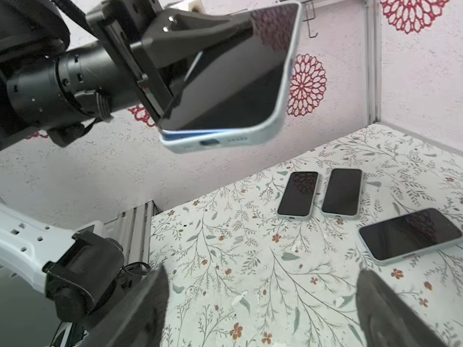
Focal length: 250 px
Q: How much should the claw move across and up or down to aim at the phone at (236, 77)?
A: Left by 1.5 centimeters / up by 5.0 centimeters.
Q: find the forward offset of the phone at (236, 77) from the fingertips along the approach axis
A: Roughly 9.5 centimeters.
